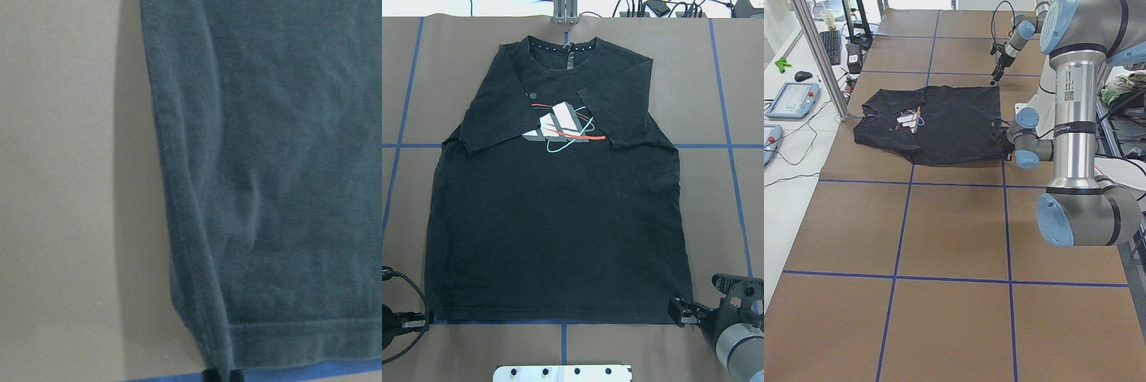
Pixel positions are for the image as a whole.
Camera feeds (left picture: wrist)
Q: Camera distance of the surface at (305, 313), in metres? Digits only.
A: 0.199
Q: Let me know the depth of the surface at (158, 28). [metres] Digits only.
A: 0.195
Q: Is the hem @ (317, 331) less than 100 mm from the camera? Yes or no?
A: No
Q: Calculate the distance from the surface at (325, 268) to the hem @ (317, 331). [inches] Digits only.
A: 1.3
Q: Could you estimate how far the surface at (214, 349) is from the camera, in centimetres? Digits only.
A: 15.7
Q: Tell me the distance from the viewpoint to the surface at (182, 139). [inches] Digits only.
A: 7.3
